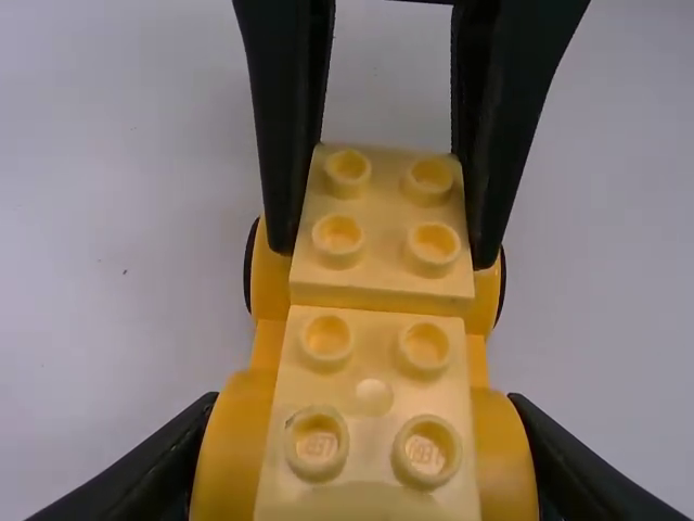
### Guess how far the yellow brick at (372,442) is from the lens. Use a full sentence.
From the viewpoint of this photo, the yellow brick at (372,442) is 0.063 m away.

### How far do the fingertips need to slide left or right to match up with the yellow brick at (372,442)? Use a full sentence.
For the fingers to line up with the yellow brick at (372,442), the hand should shift 0.002 m to the right.

